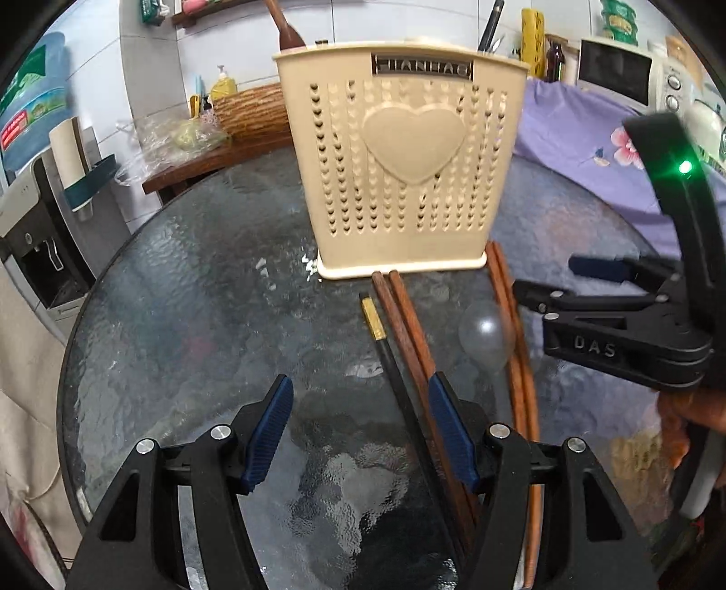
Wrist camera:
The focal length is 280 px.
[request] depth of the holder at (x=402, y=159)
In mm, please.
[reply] 139 millimeters
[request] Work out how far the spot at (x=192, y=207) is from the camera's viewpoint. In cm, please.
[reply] 33.6 centimeters
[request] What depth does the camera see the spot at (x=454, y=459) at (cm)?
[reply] 7.7 centimeters
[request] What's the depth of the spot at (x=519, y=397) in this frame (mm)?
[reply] 129 millimeters
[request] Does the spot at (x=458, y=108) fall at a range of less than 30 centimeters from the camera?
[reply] Yes
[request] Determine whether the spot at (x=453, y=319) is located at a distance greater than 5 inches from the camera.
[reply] Yes
